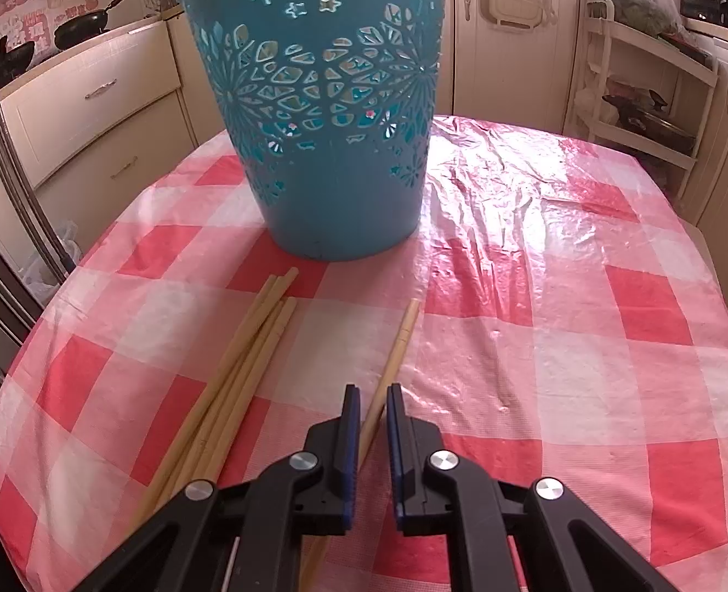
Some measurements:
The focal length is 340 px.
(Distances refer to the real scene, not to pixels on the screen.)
- What distance is there between the spot at pixel 554,266 and the spot at pixel 209,452?
- 19.6 centimeters
- Compute the depth difference, the spot at pixel 589,455 minus the spot at pixel 243,531.
- 4.8 centimeters
- Which is further off, the spot at pixel 431,282 or the spot at pixel 534,377?
- the spot at pixel 431,282
- How far off is the spot at pixel 554,266 from whoever took this picture?
- 17.0 centimeters
- What's the distance from my viewpoint to the spot at pixel 522,190?
- 22.5 centimeters
- Could you work out the distance between the spot at pixel 522,190 and the spot at pixel 243,531?
- 25.7 centimeters
